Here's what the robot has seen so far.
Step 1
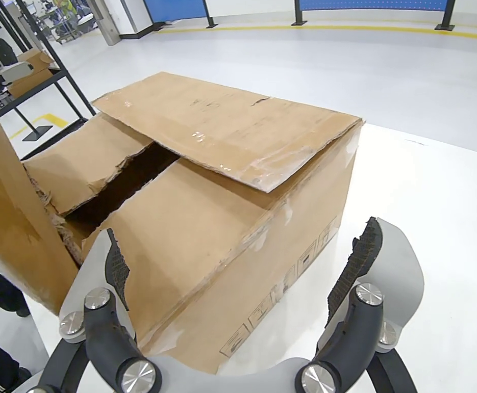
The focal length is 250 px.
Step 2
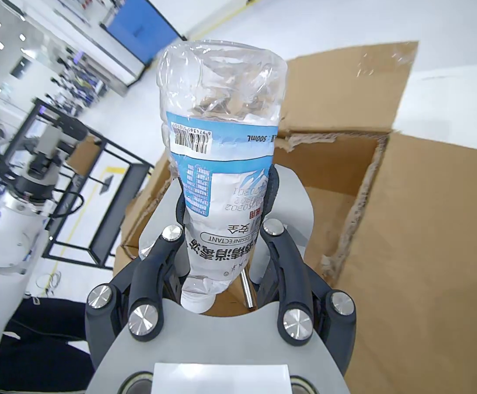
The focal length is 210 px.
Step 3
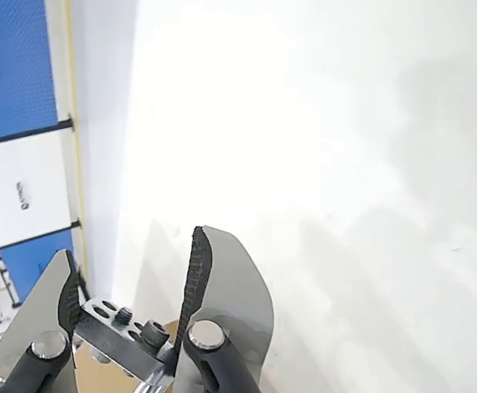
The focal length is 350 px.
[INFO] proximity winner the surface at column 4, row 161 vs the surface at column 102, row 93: the surface at column 102, row 93
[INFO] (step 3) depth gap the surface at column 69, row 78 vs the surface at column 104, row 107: 0.5 m
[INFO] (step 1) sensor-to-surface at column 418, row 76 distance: 1.6 m
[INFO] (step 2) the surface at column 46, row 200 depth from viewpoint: 0.3 m
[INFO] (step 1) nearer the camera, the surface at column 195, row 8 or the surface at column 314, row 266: the surface at column 314, row 266
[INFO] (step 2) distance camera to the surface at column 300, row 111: 0.2 m
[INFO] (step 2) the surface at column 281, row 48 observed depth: 1.6 m
